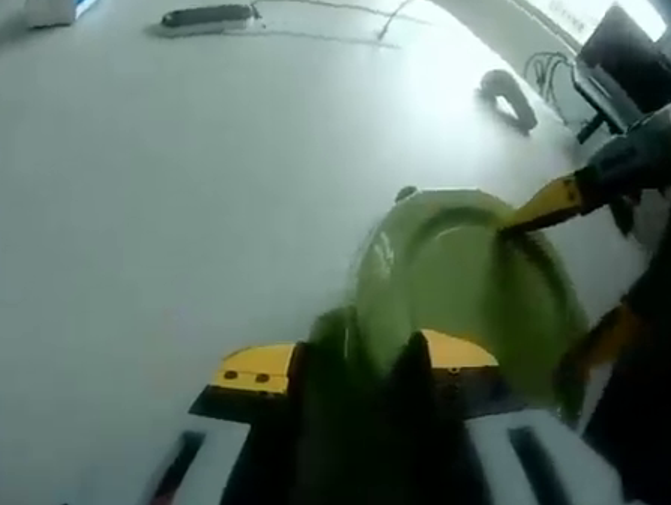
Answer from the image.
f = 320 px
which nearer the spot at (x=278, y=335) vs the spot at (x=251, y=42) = the spot at (x=278, y=335)
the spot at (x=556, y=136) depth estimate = 51.4 cm
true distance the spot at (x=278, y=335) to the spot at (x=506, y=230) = 15.2 cm
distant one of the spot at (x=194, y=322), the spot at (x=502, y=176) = the spot at (x=502, y=176)
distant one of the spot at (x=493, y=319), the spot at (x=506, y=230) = the spot at (x=506, y=230)
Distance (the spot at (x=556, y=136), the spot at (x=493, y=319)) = 58.6 cm
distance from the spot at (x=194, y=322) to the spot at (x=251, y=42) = 32.1 cm
